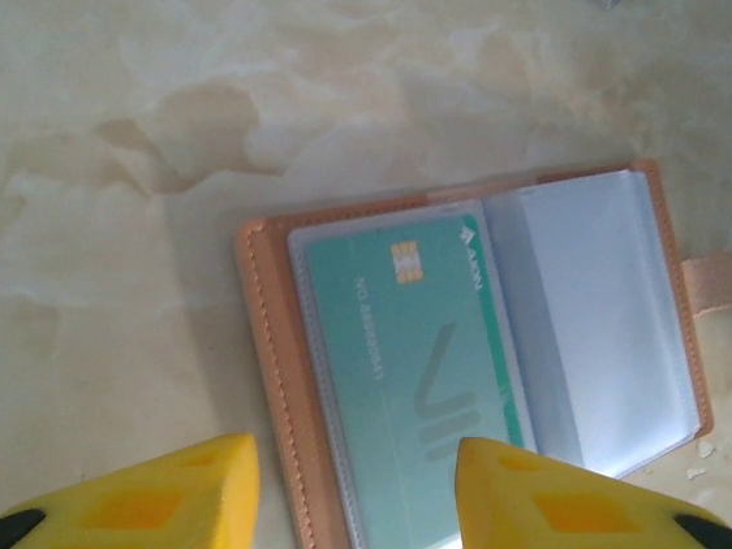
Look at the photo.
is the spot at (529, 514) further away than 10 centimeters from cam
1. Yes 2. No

2. No

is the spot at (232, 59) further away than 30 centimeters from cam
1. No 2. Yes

1. No

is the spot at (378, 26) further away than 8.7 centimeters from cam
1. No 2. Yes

2. Yes

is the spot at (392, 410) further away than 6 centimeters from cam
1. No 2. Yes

2. Yes

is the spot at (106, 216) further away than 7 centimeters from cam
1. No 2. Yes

2. Yes

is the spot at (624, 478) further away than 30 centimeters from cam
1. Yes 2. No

2. No

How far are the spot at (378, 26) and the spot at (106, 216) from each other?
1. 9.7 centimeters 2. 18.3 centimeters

1. 9.7 centimeters

